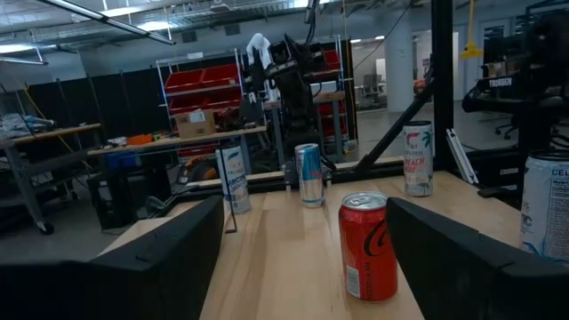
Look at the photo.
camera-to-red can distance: 12.5 in
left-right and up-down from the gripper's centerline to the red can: right: 3.2 in / down: 5.9 in
